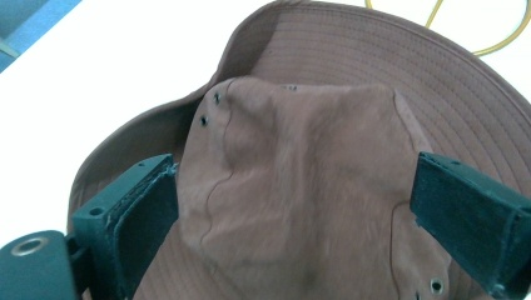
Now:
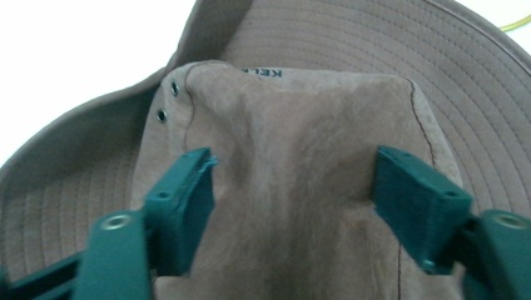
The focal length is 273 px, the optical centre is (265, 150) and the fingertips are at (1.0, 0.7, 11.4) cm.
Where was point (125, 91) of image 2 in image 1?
[174, 104]
